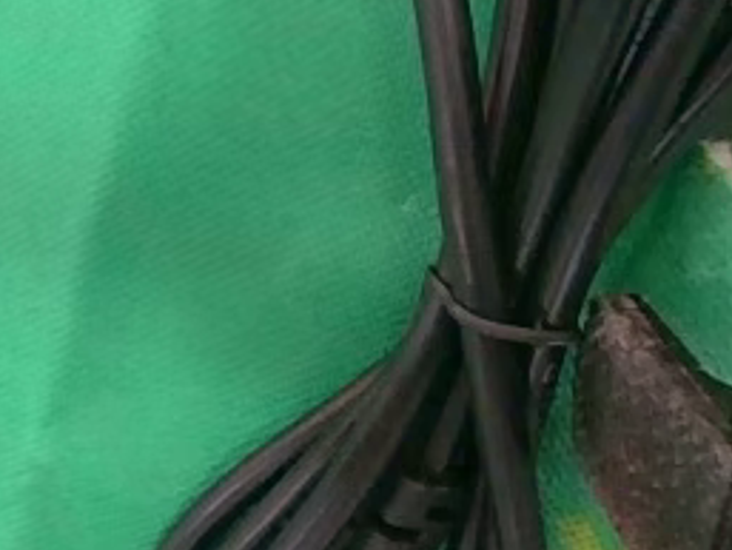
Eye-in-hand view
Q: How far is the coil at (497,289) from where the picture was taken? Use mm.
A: 150 mm
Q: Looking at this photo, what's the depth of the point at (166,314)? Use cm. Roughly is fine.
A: 18 cm
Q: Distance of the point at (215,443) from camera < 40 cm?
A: yes
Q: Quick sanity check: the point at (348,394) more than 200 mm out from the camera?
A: no
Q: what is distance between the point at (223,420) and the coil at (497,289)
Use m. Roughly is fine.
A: 0.05 m
